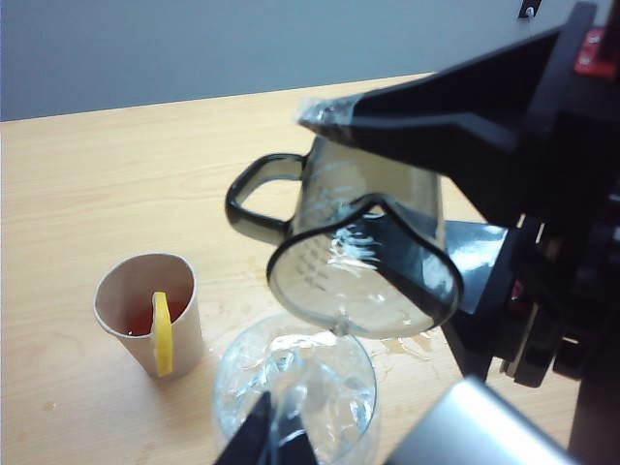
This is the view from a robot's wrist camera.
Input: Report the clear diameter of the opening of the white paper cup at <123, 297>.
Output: 7.0 cm
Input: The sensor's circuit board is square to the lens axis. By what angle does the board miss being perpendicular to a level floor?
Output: 48 degrees
